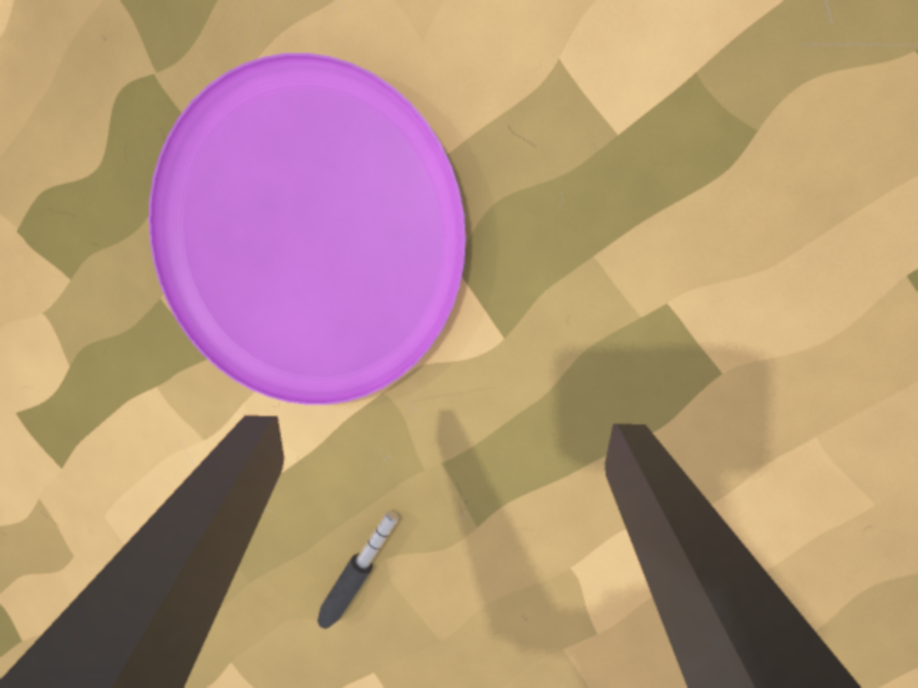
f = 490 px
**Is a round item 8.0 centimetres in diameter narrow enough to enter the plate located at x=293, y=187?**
Yes.

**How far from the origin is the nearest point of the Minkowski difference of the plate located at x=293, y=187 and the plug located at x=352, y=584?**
5.3 centimetres.

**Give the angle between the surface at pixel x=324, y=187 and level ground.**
0°.

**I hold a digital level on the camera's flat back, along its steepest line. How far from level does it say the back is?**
16°.

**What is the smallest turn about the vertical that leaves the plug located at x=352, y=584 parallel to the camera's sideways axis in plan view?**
59°.

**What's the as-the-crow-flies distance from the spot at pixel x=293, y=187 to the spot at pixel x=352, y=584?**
17.3 centimetres.

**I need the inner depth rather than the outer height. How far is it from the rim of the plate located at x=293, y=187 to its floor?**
0.7 centimetres.

